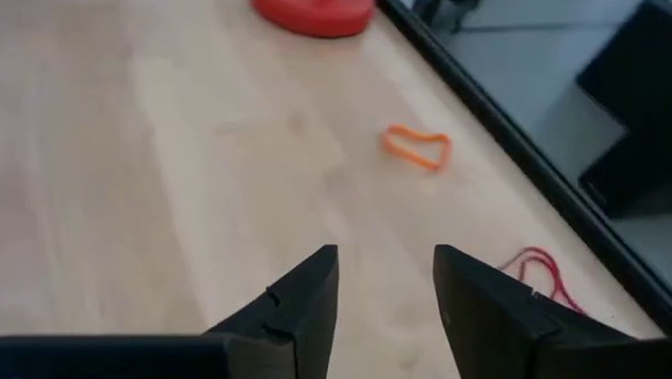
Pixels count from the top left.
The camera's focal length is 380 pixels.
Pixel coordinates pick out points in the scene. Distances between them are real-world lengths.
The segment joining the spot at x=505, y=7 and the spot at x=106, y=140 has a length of 308 cm.
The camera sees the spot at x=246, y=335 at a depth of 6 cm.
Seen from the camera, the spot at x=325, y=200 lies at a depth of 28 cm.
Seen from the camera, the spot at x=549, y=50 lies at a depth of 242 cm.
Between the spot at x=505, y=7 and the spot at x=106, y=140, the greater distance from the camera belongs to the spot at x=505, y=7.
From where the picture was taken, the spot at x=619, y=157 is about 149 cm away.
